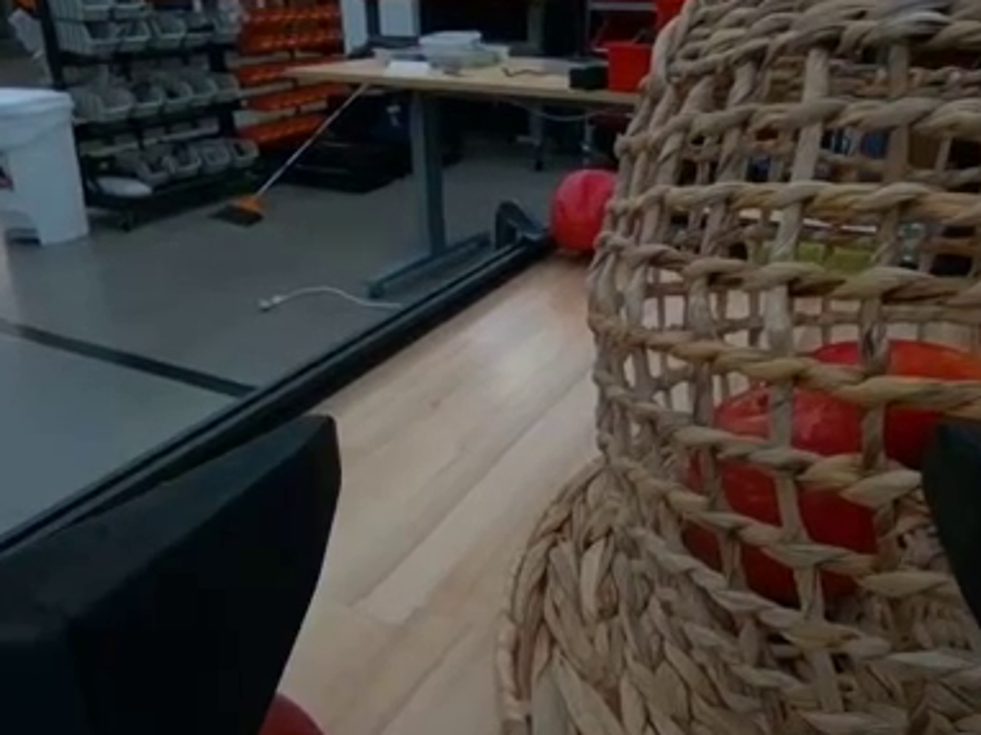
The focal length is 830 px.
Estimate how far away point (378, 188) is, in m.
3.93
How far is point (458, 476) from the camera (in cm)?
41.0
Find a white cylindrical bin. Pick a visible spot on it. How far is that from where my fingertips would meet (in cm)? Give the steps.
Where the fingertips would meet: pixel (651, 462), depth ≈ 11.0 cm
White cylindrical bin: pixel (16, 119), depth ≈ 284.9 cm
Forward = object depth - fingertip depth = 284.9 - 11.0 = 273.9 cm
Right of the fingertips ≈ -194.0 cm
Down from the fingertips ≈ -70.3 cm
Distance = √(forward² + right² + down²) = √(273.9² + (-194.0)² + (-70.3)²) = 342.9 cm
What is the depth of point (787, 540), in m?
0.17
